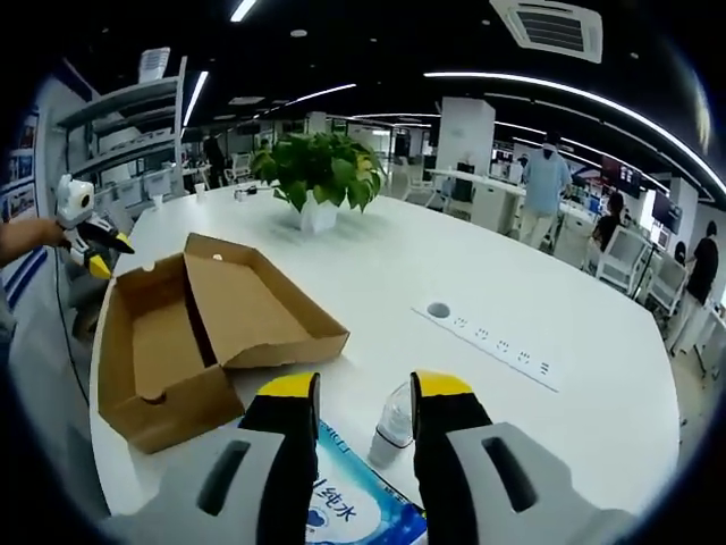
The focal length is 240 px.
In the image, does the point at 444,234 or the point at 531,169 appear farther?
the point at 531,169

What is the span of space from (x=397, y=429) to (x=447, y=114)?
5.884m

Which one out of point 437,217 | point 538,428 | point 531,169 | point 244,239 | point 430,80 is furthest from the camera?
point 430,80

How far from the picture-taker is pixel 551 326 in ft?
1.177

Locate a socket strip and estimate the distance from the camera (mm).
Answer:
(495, 348), 320 mm

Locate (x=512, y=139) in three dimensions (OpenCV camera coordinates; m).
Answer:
(3.789, -3.319, 4.619)

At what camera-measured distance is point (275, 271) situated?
1.305 feet

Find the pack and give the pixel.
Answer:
(340, 505)

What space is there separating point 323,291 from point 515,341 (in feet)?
1.158

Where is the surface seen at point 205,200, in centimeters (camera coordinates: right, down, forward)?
(-88.9, -38.1, 108.9)

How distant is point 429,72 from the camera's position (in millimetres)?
3016

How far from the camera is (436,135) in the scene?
5082mm

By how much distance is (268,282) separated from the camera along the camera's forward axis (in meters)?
0.404

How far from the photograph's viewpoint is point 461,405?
7.1 centimetres

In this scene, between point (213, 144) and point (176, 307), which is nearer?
point (176, 307)

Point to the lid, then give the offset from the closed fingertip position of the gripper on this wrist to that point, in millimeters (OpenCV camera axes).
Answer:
[267,313], offset (-148, 8, 184)

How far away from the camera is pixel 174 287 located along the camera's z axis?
1.121 ft

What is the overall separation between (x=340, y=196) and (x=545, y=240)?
2628mm

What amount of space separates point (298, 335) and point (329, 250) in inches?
12.23

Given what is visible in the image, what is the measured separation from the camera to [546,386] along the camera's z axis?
0.796 feet
